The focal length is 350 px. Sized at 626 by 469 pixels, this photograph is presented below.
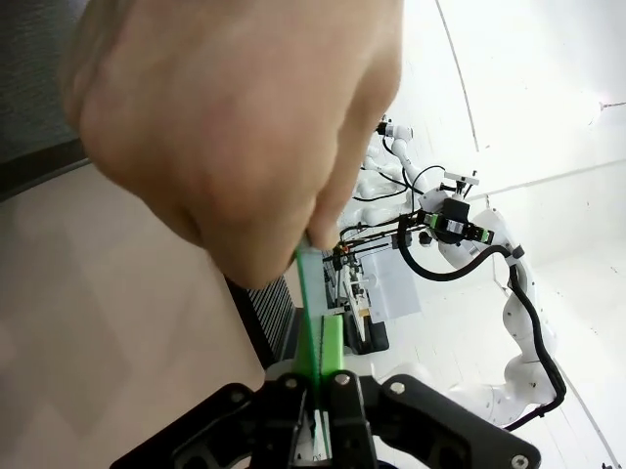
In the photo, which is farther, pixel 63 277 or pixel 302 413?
pixel 63 277

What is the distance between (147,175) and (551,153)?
4955 millimetres

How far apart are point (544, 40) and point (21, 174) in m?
4.991

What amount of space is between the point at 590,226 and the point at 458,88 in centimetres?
285.1

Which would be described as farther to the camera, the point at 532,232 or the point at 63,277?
the point at 532,232

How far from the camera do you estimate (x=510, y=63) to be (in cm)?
343.8

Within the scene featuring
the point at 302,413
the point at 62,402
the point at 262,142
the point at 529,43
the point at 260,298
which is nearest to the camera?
the point at 262,142

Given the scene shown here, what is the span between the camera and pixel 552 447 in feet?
6.782

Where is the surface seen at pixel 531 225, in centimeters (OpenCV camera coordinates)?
(294.3, -19.4, 415.5)

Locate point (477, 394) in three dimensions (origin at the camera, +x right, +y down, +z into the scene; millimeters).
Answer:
(399, 375, 739)

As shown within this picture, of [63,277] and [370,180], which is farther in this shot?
[370,180]

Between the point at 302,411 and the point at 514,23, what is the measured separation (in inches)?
188.51

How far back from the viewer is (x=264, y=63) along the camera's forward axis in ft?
0.267

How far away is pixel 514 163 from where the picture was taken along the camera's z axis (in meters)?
3.890

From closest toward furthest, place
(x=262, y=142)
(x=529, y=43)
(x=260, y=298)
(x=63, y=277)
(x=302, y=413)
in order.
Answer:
1. (x=262, y=142)
2. (x=302, y=413)
3. (x=63, y=277)
4. (x=260, y=298)
5. (x=529, y=43)

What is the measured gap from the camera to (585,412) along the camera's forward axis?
86.22 inches

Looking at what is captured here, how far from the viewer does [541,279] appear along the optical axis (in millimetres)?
4038

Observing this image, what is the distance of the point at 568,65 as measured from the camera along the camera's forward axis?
331.0 centimetres

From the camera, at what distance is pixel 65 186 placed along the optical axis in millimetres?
216

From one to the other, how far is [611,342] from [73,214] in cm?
432.4

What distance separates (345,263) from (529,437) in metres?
2.214

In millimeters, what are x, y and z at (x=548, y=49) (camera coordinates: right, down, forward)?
(2949, -2390, 3285)

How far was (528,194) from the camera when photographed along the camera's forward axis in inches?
157.89
